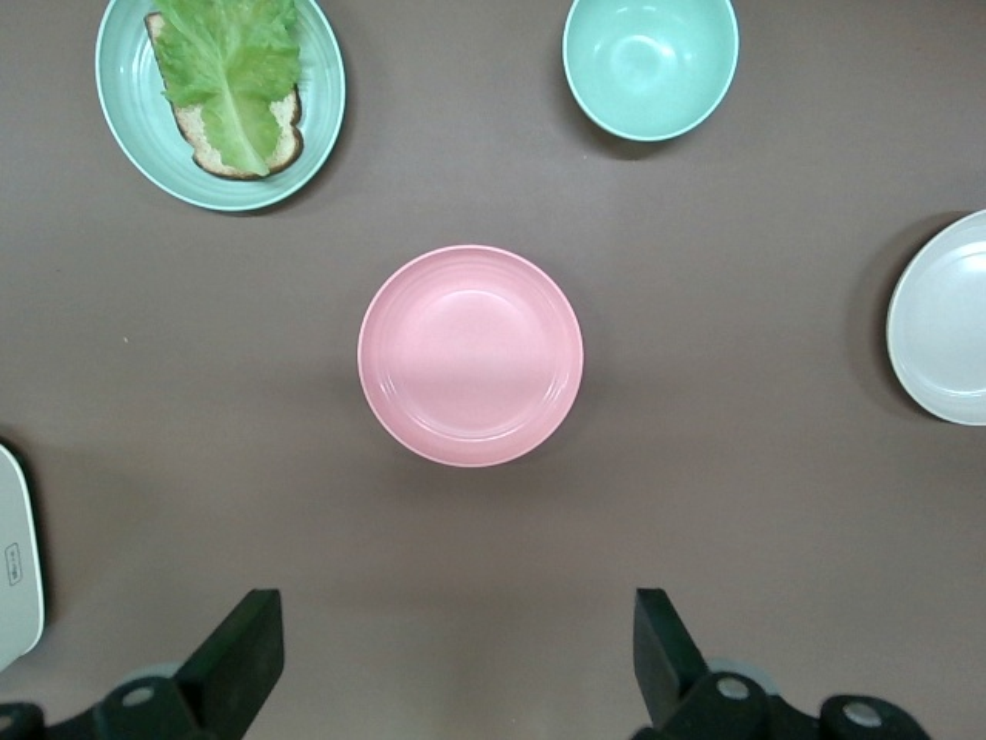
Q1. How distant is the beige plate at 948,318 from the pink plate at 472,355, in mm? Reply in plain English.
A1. Straight line: 434 mm.

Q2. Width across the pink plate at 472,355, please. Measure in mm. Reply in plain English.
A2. Maybe 198 mm.

